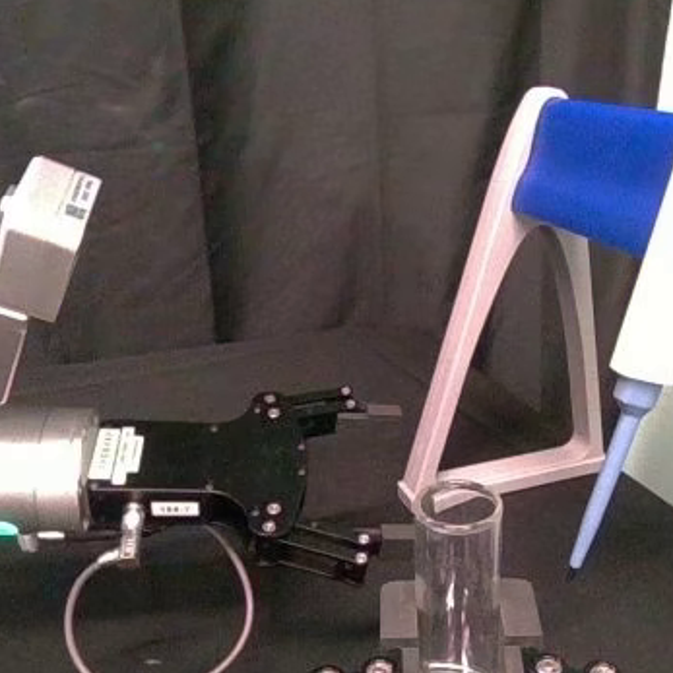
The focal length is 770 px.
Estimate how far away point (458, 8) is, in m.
0.74
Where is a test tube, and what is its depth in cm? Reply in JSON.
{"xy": [458, 512], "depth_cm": 14.7}
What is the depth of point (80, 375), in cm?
70.6
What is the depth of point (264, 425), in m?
0.37
